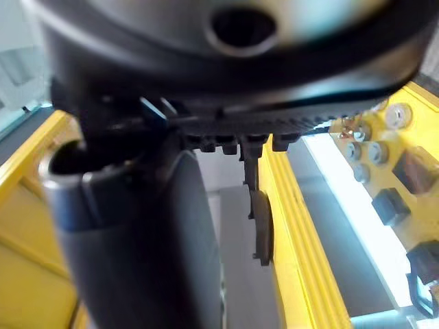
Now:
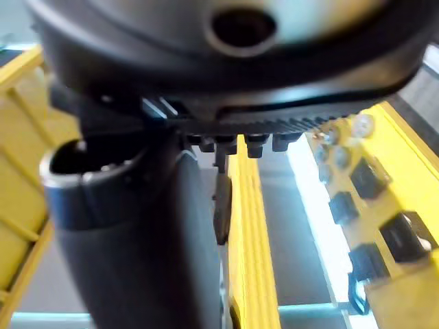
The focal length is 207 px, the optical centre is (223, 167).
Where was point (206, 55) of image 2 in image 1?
on the gripper
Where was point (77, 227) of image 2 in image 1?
on the gripper
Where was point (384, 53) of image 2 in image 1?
on the gripper
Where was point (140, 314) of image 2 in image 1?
on the gripper
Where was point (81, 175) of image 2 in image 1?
on the gripper
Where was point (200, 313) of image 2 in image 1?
on the gripper
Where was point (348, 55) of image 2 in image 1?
on the gripper
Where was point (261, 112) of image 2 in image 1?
on the gripper
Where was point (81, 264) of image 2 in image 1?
on the gripper
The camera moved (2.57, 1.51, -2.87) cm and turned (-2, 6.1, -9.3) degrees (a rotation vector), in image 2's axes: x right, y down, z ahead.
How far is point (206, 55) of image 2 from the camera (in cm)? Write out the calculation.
Match in image 1: it moves with the camera, so can't triangulate
Estimated depth: about 4.9 cm
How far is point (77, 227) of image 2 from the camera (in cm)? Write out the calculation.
Match in image 1: it moves with the camera, so can't triangulate
Estimated depth: about 4.9 cm
